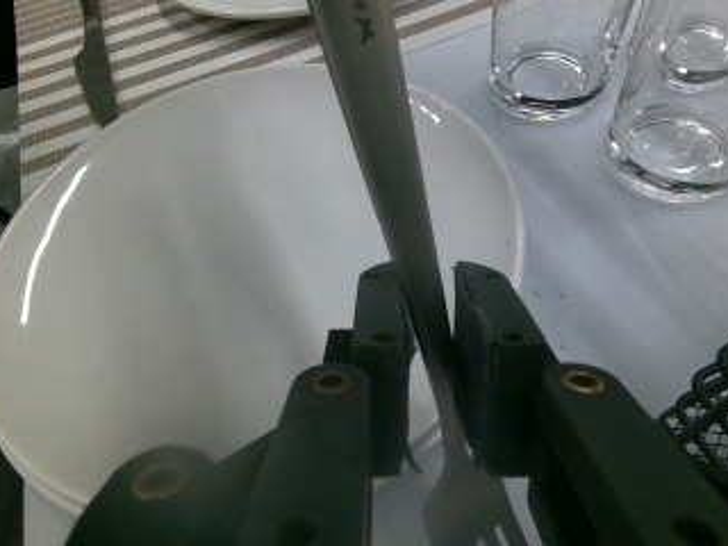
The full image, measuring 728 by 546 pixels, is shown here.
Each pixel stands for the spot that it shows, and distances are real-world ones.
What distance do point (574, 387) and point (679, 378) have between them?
0.121 metres

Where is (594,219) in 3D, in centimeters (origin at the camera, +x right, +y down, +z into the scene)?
(9.4, -2.2, 19.7)

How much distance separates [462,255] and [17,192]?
4.758 feet

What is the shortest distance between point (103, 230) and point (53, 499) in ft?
0.360

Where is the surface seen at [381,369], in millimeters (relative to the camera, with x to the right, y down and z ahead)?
(3, 14, 73)

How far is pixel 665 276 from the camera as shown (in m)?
0.178

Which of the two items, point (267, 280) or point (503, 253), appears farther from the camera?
point (267, 280)

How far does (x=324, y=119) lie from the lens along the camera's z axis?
23.2 centimetres

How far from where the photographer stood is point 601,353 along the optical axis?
0.543 ft

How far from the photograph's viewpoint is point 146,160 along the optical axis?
23.0cm

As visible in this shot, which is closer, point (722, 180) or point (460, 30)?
point (722, 180)

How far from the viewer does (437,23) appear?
290 mm

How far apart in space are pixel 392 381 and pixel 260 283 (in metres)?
0.126

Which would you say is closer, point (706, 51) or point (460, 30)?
point (706, 51)

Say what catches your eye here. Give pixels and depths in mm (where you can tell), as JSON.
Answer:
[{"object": "silver fork", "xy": [383, 137]}, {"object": "white plate", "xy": [187, 283], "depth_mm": 198}]

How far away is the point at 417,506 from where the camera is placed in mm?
146

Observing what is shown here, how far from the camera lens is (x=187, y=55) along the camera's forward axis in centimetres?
30.4

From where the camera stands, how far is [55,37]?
0.335 meters
